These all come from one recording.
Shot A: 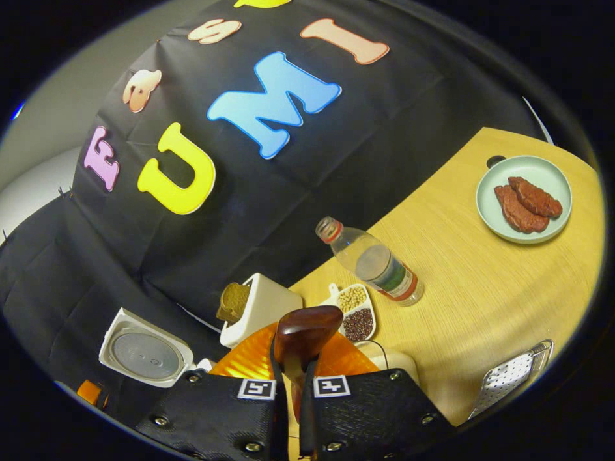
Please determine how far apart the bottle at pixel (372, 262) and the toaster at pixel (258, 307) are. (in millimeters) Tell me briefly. About 269 mm apart.
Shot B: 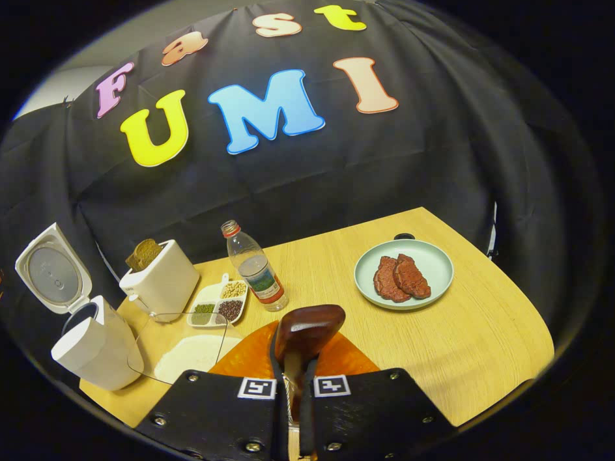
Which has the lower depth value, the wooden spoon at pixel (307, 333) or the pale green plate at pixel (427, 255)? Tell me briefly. The wooden spoon, it seems.
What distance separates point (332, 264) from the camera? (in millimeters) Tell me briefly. Somewhere near 502 mm.
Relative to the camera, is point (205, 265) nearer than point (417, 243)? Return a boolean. false
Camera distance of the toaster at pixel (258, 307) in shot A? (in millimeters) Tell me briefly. Somewhere near 401 mm.
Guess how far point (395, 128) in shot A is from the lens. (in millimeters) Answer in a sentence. That's 492 mm.
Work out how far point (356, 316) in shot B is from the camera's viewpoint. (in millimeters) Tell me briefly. Roughly 343 mm.
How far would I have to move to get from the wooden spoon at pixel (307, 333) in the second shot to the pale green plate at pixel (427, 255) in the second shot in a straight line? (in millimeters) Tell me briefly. Close to 420 mm.
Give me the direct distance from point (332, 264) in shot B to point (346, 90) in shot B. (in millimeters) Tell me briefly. approx 628 mm
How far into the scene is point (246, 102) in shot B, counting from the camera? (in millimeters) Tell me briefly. Looks like 546 mm.
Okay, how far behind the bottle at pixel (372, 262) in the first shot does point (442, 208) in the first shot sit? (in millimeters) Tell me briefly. Approximately 132 mm.
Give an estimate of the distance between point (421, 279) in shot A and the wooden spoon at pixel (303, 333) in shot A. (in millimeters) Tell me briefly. Estimated: 338 mm.
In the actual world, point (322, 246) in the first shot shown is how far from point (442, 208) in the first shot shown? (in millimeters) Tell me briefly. approx 412 mm
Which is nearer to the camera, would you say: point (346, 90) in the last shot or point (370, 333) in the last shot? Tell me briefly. Should be point (370, 333) in the last shot.
